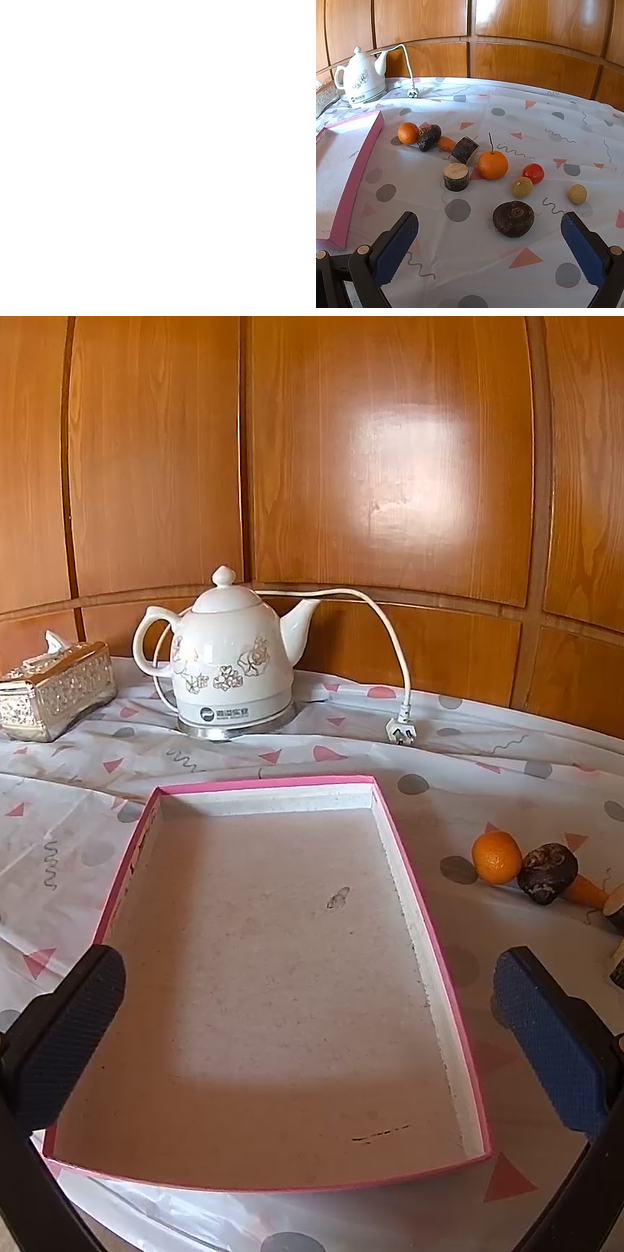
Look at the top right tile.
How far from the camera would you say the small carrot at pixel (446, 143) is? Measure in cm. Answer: 27.6 centimeters
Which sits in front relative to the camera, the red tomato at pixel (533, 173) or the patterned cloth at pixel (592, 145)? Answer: the red tomato
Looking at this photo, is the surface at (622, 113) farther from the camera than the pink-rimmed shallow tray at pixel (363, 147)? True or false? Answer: true
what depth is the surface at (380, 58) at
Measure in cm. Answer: 43.8 centimeters
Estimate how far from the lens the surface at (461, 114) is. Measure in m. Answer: 0.376 meters
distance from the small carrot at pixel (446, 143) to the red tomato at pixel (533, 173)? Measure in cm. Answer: 14.0 centimeters
